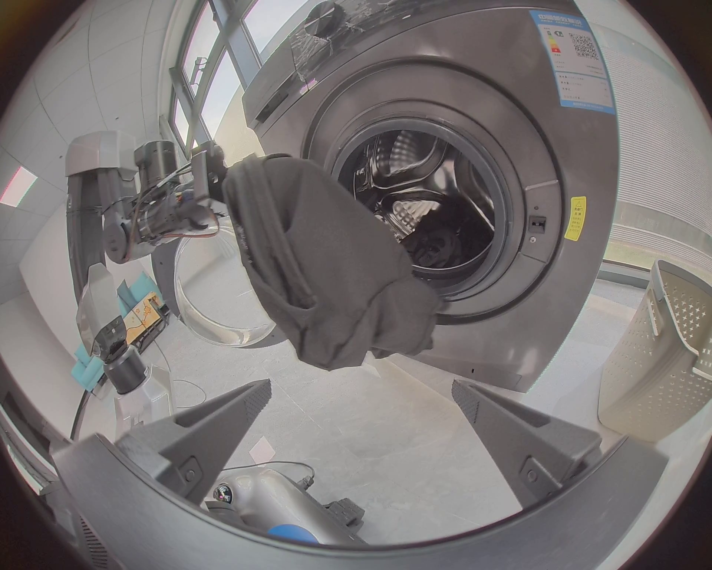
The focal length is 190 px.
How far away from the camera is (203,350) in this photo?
1042 millimetres

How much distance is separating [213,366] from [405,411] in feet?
3.433

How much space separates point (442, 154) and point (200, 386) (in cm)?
142.9

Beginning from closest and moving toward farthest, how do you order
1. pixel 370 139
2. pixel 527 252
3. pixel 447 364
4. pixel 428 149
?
pixel 527 252 < pixel 370 139 < pixel 428 149 < pixel 447 364

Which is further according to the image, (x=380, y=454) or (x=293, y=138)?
(x=380, y=454)

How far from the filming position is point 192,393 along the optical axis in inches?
29.18

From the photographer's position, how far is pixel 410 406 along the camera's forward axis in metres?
0.473

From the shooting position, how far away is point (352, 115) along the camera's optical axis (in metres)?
0.220

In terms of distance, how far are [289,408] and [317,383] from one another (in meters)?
0.134

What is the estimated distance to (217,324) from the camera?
406 millimetres

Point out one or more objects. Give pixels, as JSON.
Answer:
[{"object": "garment", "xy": [326, 275]}]

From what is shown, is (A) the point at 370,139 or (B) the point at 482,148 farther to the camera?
(A) the point at 370,139

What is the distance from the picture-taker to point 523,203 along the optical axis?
174mm

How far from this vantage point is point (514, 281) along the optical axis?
238mm

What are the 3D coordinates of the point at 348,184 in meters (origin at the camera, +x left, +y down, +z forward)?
(0.016, -0.196, 0.352)

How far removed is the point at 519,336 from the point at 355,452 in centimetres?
48.3

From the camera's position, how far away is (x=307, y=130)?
267 mm

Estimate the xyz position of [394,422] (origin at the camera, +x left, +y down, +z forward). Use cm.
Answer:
(-10.3, 37.5, 45.3)
